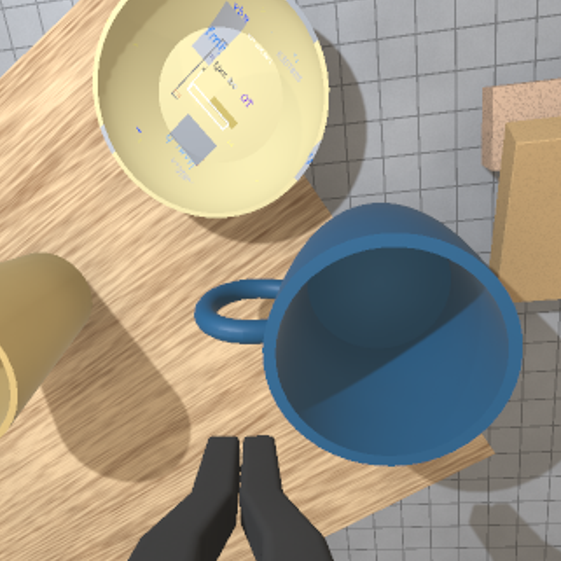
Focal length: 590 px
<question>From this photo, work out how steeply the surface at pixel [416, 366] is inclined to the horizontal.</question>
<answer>84°</answer>
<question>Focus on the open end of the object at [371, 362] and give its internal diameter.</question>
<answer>3.4 inches</answer>
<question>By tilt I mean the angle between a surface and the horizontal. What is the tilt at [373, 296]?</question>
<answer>0°</answer>
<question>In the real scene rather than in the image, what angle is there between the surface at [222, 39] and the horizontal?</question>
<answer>0°</answer>
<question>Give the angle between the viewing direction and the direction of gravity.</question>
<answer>19°</answer>
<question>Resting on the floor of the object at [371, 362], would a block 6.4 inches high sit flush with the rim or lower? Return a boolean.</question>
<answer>false</answer>
